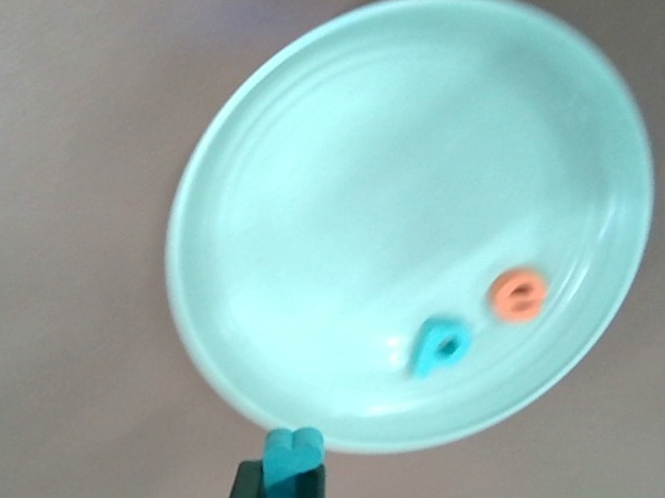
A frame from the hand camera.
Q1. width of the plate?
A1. 0.197 m.

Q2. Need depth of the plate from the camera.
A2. 0.227 m.

